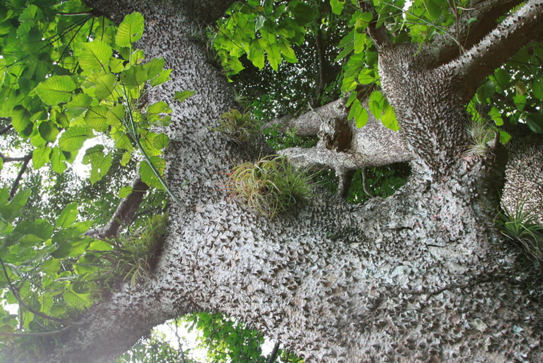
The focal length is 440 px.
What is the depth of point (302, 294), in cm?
133.0
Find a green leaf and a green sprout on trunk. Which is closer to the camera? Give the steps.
Green leaf: at (55, 89), depth ≈ 171.2 cm
Green sprout on trunk: at (270, 185), depth ≈ 152.8 cm
Depths: 152.8 < 171.2
Answer: green sprout on trunk
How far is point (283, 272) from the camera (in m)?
1.38
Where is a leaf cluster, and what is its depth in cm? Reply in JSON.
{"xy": [238, 126], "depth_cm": 177.6}
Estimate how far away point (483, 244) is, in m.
1.28
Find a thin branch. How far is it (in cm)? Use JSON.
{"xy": [123, 211], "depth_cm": 216.3}
